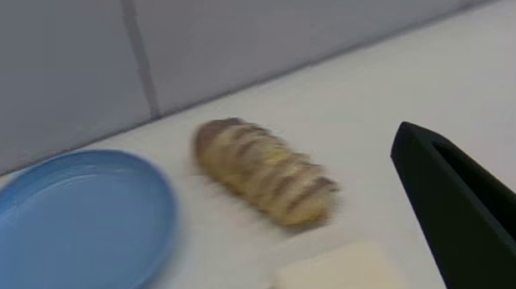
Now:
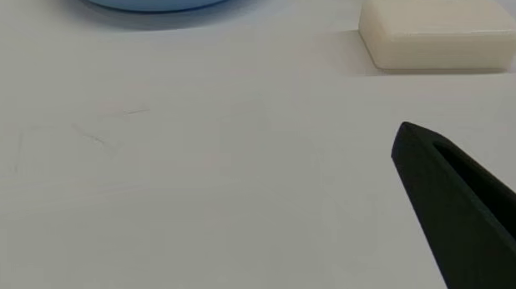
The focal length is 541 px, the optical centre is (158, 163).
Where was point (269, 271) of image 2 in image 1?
out of view
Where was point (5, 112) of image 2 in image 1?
out of view
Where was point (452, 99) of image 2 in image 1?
out of view
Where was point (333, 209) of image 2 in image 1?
out of view
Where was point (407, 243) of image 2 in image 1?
out of view
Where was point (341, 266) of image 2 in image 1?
out of view
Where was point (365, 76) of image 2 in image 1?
out of view
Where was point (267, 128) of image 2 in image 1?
out of view
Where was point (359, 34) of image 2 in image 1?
out of view
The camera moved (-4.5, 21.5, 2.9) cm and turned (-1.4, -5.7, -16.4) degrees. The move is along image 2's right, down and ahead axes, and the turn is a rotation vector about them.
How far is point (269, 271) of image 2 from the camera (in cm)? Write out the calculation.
Same point in image 1: out of view, so can't triangulate
Depth ≈ 23.8 cm
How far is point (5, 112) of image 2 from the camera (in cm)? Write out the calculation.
Same point in image 1: out of view, so can't triangulate
Depth ≈ 34.2 cm
